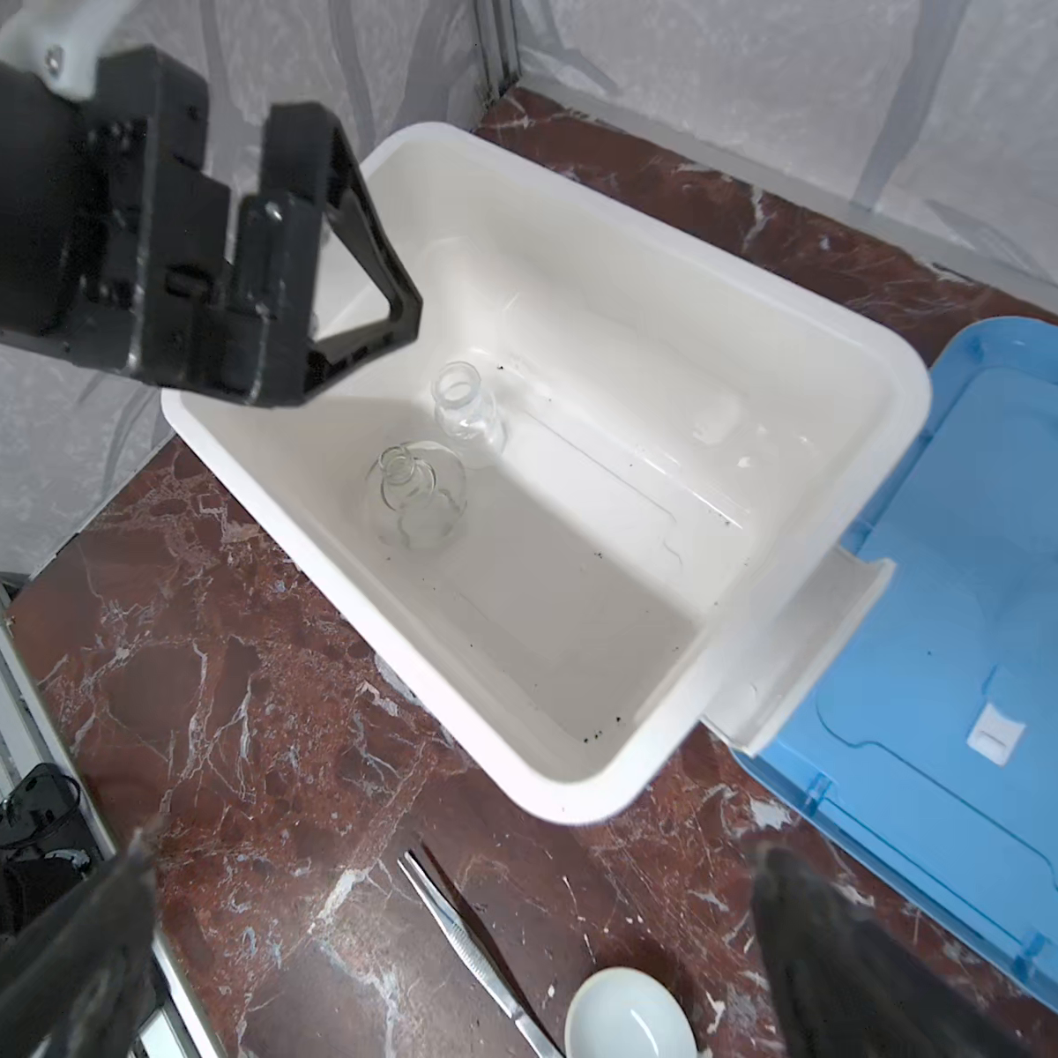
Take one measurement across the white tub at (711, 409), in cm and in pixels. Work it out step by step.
Physical size ≈ 23.5 cm
Edges: (371, 644), (713, 248)
Size in the image = √((713 - 371)² + (644 - 248)²) = 523 px
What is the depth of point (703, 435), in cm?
37.6
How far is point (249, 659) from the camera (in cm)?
47.0
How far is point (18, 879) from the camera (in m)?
0.381
